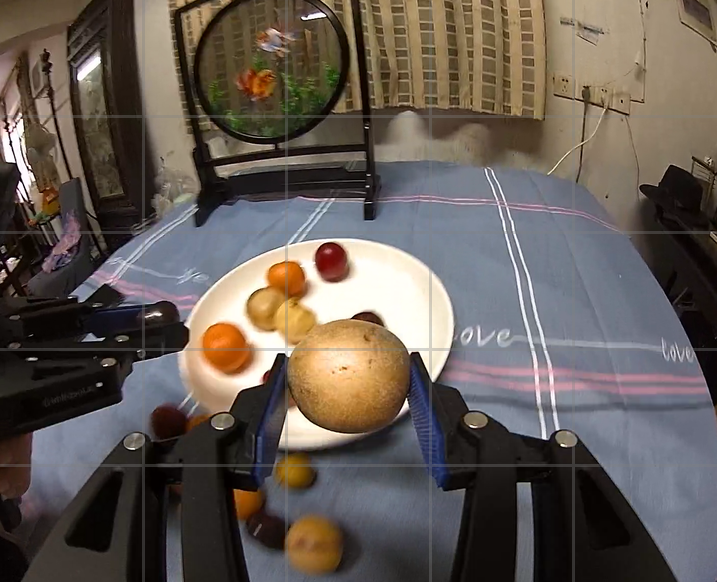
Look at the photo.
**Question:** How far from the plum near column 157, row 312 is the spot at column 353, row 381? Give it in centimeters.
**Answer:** 13.7 cm.

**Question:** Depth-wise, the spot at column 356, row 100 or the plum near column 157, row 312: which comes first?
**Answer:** The plum near column 157, row 312.

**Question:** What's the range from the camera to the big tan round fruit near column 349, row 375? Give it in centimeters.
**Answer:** 9.8 cm.

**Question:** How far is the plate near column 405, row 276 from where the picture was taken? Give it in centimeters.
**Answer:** 33.0 cm.

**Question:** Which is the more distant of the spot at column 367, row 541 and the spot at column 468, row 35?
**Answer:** The spot at column 468, row 35.

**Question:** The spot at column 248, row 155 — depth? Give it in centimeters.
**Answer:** 53.0 cm.

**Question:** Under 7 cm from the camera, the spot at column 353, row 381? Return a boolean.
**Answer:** False

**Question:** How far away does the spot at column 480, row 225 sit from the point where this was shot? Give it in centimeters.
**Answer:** 42.2 cm.

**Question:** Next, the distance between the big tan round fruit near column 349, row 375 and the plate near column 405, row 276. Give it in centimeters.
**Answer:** 24.2 cm.

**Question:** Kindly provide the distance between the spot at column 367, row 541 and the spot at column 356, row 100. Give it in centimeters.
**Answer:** 106.7 cm.

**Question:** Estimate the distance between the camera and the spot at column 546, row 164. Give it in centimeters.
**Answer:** 93.8 cm.

